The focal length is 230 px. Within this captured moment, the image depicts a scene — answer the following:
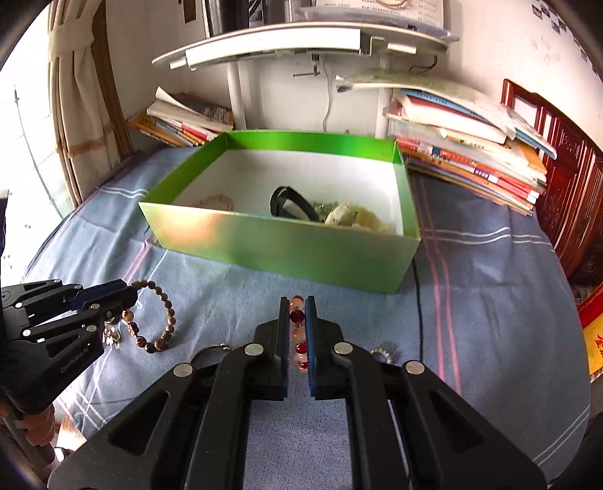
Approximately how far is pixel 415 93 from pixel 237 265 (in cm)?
32.6

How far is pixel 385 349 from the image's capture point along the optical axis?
16.7cm

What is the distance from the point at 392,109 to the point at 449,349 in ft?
1.20

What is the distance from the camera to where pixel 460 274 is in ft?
0.67

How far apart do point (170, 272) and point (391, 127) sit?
362mm

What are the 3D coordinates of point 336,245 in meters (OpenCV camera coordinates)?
(0.029, 0.001, 0.175)

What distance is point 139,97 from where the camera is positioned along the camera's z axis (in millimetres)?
445

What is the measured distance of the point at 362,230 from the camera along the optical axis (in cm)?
15.9

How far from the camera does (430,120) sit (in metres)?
0.25

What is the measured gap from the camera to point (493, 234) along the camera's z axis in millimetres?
235

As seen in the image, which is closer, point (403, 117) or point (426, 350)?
point (426, 350)

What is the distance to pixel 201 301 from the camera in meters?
0.21

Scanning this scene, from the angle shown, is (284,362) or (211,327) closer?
(284,362)

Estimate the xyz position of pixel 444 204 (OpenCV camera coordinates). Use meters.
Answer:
(0.212, -0.060, 0.286)

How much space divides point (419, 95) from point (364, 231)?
250 mm

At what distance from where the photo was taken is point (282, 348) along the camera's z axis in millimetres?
80

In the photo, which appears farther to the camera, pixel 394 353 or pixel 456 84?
pixel 456 84

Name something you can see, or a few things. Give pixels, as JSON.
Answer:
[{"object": "dark cable", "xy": [418, 308]}, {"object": "black band", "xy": [290, 205]}, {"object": "wooden chair", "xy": [565, 181]}]
